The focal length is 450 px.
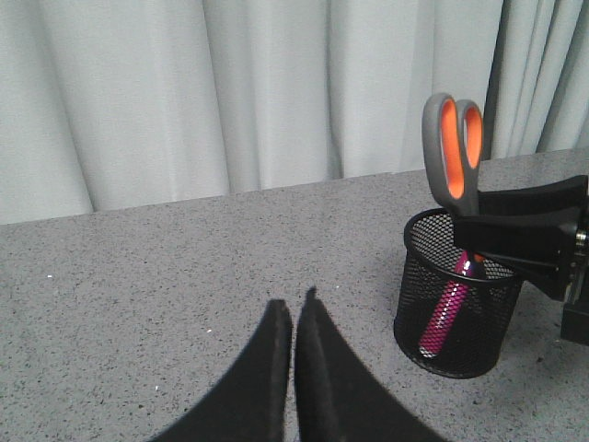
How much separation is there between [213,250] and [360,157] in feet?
0.796

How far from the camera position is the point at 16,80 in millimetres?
431

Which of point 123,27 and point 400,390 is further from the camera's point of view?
point 123,27

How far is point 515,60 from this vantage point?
604 millimetres

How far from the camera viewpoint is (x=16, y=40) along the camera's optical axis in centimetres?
41.8

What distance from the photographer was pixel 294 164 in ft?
1.893

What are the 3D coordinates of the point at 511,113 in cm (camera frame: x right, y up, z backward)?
(30.3, 12.5, -64.2)

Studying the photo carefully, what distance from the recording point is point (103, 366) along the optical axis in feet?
1.125

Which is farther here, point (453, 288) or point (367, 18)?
point (367, 18)

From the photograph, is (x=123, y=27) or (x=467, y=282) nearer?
(x=467, y=282)

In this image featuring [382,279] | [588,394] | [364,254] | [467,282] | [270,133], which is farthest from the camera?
[270,133]

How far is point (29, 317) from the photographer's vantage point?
386 millimetres

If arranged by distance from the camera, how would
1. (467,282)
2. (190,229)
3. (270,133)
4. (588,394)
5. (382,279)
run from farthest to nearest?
(270,133), (190,229), (382,279), (588,394), (467,282)

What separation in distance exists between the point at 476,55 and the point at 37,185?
55.5cm

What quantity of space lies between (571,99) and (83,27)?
643mm

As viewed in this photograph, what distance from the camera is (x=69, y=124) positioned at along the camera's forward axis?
0.494 m

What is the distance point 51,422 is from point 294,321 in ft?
0.595

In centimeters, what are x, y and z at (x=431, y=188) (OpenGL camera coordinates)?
(8.1, 0.9, -27.1)

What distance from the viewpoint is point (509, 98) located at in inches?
24.93

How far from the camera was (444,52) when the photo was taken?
1.932ft

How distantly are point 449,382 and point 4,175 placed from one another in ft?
1.528

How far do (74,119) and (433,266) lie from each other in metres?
0.407

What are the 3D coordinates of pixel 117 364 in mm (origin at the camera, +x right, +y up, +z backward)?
(-134, -122, -345)
